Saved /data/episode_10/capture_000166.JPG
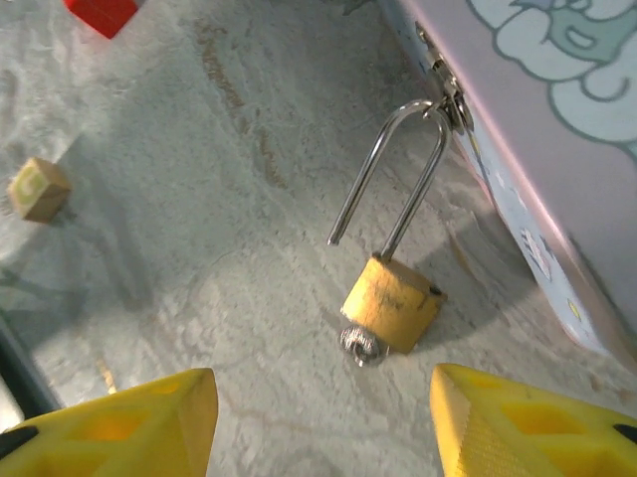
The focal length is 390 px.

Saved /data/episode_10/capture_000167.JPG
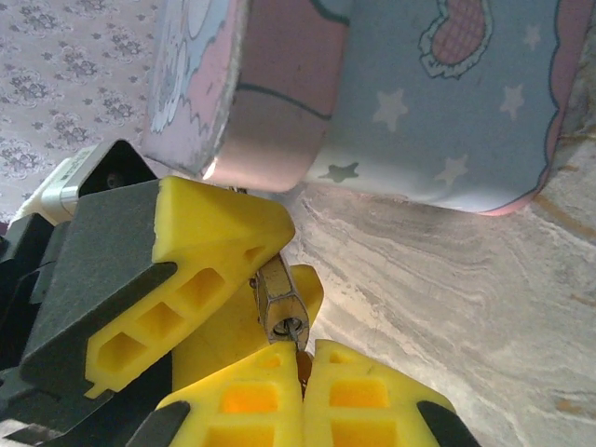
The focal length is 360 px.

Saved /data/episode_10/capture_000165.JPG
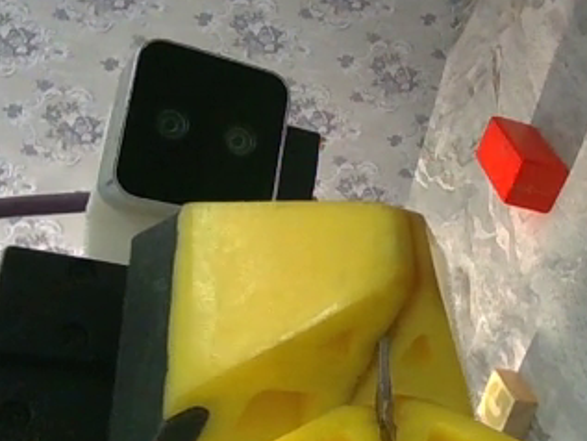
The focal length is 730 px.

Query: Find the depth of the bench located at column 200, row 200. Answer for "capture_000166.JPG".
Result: 19.9 cm
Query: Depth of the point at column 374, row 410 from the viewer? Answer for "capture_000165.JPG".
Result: 9.0 cm
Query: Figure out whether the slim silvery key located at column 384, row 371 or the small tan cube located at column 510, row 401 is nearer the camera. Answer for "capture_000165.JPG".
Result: the slim silvery key
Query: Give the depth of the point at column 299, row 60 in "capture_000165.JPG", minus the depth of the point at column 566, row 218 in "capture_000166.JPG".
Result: 57.3 cm
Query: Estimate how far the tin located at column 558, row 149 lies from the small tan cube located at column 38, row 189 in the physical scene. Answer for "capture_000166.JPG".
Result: 26.8 cm
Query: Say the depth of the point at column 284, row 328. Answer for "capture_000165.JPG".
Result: 10.0 cm
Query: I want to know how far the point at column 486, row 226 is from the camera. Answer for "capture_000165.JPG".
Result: 47.0 cm
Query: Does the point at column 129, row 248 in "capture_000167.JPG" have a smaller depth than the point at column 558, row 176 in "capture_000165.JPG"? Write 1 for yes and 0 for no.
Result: 1
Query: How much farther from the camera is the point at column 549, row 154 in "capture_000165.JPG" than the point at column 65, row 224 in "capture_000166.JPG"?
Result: 15.2 cm
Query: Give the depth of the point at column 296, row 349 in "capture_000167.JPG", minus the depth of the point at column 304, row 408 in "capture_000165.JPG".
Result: -2.2 cm
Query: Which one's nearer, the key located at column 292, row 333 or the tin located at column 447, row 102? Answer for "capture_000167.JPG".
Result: the tin
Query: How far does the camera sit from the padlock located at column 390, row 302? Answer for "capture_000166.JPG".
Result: 13.4 cm
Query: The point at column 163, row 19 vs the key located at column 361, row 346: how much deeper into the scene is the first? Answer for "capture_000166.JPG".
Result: 8.5 cm
